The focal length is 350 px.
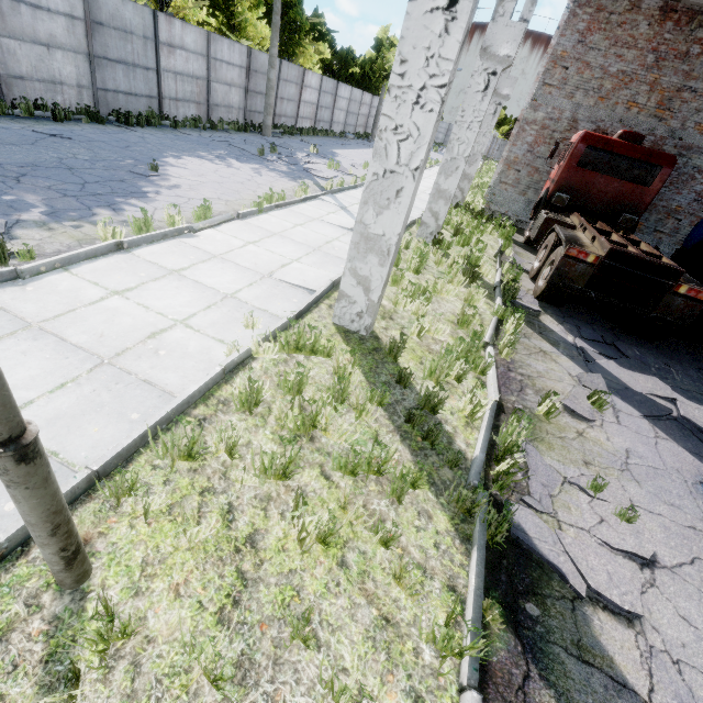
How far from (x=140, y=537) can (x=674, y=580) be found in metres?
4.51

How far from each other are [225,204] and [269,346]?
5.79 meters

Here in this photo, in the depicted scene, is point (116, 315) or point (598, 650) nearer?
point (598, 650)

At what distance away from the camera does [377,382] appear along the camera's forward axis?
4.44 m

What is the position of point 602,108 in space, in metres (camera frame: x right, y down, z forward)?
(9.37, -9.08, 13.12)

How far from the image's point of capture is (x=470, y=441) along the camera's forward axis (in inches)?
157

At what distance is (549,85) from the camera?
13.3 metres

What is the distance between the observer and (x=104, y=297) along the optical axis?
4.52m

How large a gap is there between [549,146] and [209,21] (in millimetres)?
19946

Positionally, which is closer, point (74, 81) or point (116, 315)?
point (116, 315)

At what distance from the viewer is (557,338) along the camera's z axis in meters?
6.88

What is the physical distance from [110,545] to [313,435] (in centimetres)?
176

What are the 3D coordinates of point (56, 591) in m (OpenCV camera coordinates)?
(-1.77, 1.44, 2.11)

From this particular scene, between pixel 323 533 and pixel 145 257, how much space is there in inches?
202

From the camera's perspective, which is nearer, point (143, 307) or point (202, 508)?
point (202, 508)

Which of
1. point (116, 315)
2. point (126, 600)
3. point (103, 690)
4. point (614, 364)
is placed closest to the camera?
point (103, 690)

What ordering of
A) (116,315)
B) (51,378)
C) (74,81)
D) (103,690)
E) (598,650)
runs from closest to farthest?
(103,690) < (598,650) < (51,378) < (116,315) < (74,81)

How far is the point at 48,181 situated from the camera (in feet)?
23.5

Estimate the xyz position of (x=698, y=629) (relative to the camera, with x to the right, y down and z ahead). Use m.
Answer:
(2.81, 2.26, 2.85)

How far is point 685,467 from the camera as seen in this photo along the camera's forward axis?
4547 mm

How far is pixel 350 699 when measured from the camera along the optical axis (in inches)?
80.0

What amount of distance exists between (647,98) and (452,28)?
48.2ft

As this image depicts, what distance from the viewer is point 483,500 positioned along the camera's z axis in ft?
10.0
